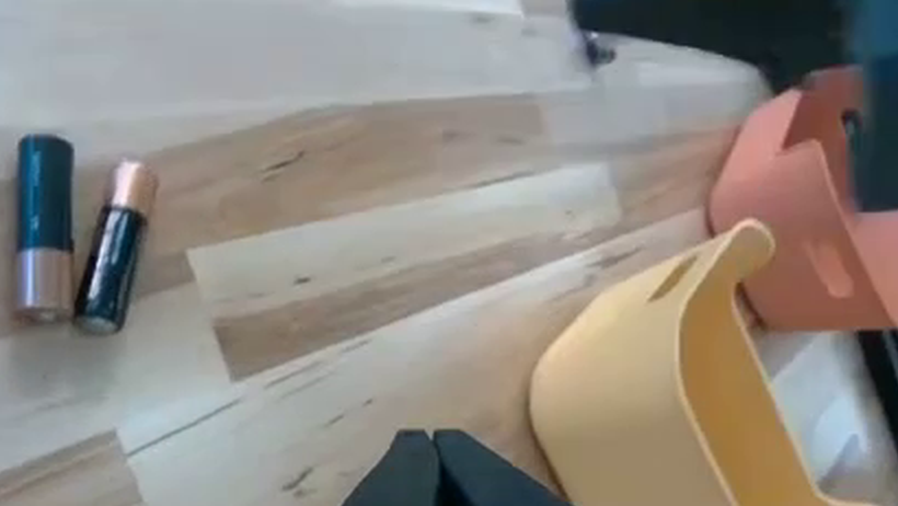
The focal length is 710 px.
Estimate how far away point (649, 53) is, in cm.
47.6
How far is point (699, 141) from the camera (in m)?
0.501
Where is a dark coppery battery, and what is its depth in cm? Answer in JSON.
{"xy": [106, 281], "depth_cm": 19.2}
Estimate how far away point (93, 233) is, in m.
0.203
